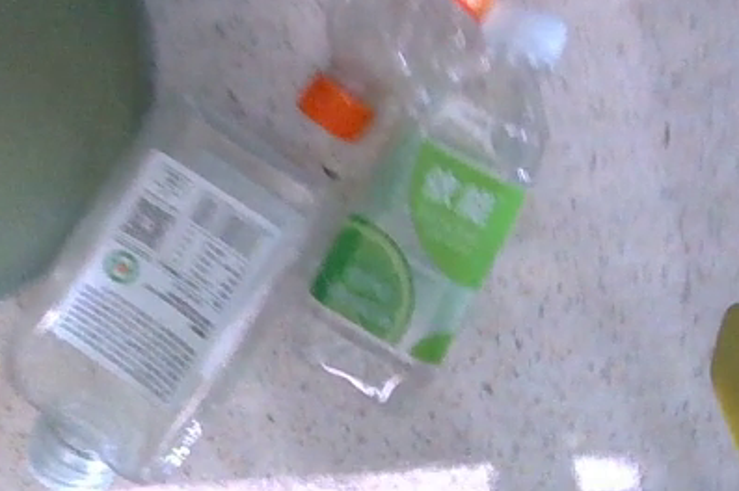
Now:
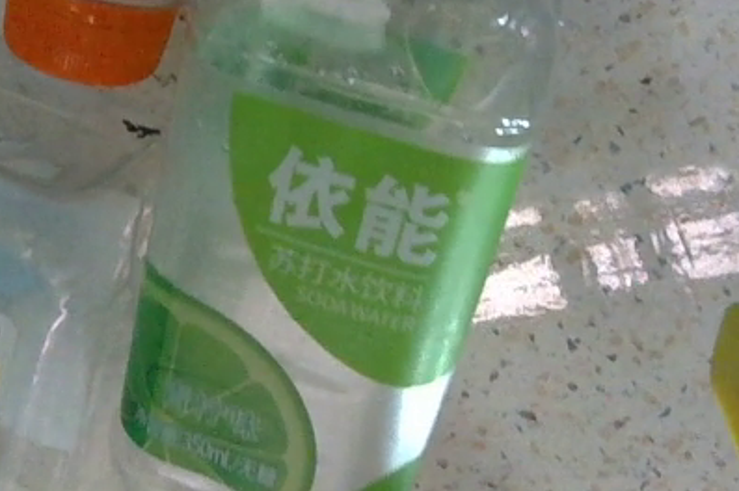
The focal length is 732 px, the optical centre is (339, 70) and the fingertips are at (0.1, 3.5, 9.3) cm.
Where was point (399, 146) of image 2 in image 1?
[480, 173]
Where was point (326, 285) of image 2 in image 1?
[440, 229]
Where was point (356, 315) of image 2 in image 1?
[449, 244]
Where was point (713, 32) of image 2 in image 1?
[606, 185]
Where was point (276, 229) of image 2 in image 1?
[423, 200]
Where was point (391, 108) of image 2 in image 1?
[480, 158]
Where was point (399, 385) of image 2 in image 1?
[459, 284]
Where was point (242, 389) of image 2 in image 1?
[387, 274]
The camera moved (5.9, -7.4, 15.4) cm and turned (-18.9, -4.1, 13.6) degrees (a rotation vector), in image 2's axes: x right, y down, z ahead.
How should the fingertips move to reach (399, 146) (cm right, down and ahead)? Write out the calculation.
Same point in image 1: (480, 173)
Lens distortion: small
With the camera's turn undone = (480, 173) rotated by (18.9, 4.1, -13.6) degrees = (530, -113)
Disparity in y = -113 - 146 = -259 px
Pixels from centre = -113 - 70 = -183 px
Depth = (focal length × move down - pixels from centre × move ahead) / disparity = (732 × (-7.4) - (-183) × 15.4) / (-259) = (-5416.8 - (-2818.2)) / (-259) = -2598.6 / (-259) = 10.0 cm
Right of the camera = (x - centre x) × depth / focal length = (399 - 339) × 10.0 / 732 = 0.8 cm
Down from the camera = (y - centre y) × depth / focal length = (146 - 70) × 10.0 / 732 = 1.0 cm
Offset = (right, down, depth) - fingertips = (0.8, 1.0, 10.0) - (0.1, 3.5, 9.3) = (0.7, -2.5, 0.7) cm
Between the fingers? no
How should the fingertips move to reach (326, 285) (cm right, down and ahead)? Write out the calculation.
Same point in image 1: (440, 229)
Lens distortion: small
With the camera's turn undone = (440, 229) rotated by (18.9, 4.1, -13.6) degrees = (499, -47)
Disparity in y = -47 - 285 = -332 px
Pixels from centre = -47 - 70 = -117 px
Depth = (focal length × move down - pixels from centre × move ahead) / disparity = (732 × (-7.4) - (-117) × 15.4) / (-332) = (-5416.8 - (-1801.8)) / (-332) = -3615 / (-332) = 10.9 cm
Right of the camera = (x - centre x) × depth / focal length = (326 - 339) × 10.9 / 732 = -0.2 cm
Down from the camera = (y - centre y) × depth / focal length = (285 - 70) × 10.9 / 732 = 3.2 cm
Offset = (right, down, depth) - fingertips = (-0.2, 3.2, 10.9) - (0.1, 3.5, 9.3) = (-0.3, -0.3, 1.6) cm
Between the fingers? no
